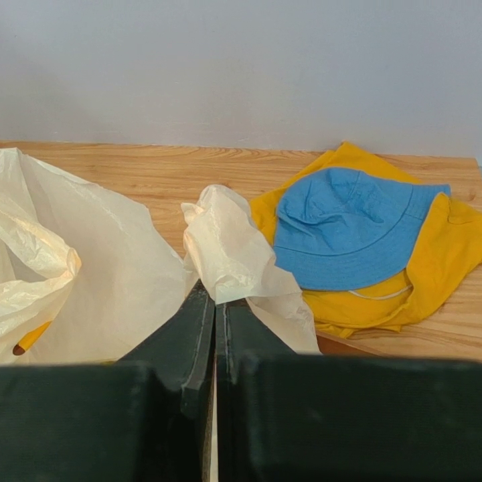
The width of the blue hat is 184 mm.
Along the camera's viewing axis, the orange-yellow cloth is 585 mm out.
